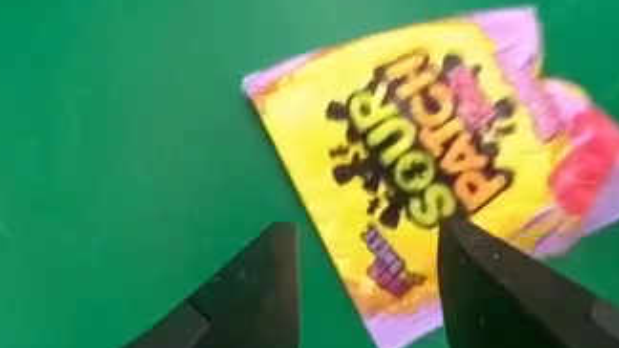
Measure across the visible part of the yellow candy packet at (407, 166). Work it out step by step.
Real size ≈ 6.6 cm
Edges: (313, 219), (562, 82)
Size in pixels = √((562 - 313)² + (219 - 82)²) = 284 px
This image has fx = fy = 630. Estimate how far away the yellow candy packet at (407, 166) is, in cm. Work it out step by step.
Depth = focal length × real size / size in pixels = 630 × 6.6 / 284 = 14.6 cm
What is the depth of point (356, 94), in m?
0.14
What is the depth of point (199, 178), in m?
0.15
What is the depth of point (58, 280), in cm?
14.7
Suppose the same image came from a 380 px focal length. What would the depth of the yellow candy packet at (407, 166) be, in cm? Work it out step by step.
Depth = focal length × real size / size in pixels = 380 × 6.6 / 284 = 8.8 cm
